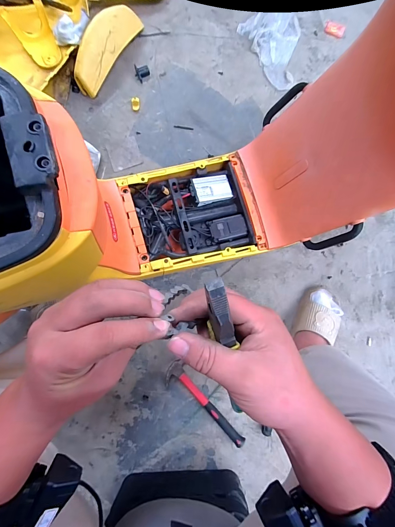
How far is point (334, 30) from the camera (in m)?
0.944
